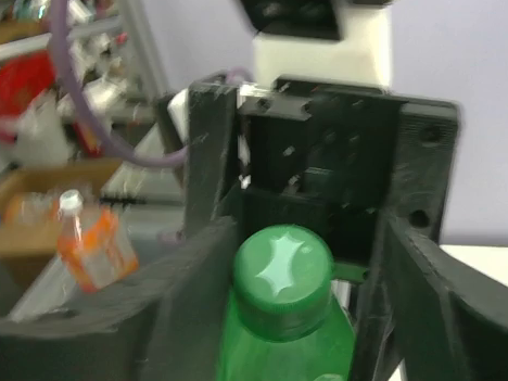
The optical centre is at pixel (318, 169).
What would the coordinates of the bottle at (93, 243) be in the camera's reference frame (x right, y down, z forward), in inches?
(-14.3, 4.7, 29.8)
